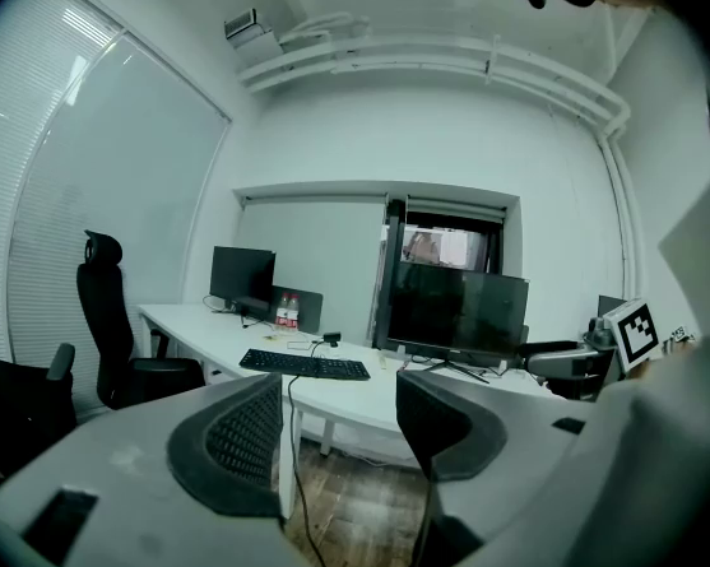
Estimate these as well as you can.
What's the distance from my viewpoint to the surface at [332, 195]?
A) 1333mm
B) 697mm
A)
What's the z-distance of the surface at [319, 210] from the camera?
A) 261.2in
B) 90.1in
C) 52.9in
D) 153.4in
C)
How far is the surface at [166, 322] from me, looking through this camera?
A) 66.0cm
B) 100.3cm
A)
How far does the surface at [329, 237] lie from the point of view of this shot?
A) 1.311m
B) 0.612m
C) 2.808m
A)
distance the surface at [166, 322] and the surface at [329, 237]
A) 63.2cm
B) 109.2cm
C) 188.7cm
B)
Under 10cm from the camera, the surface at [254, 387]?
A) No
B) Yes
B)
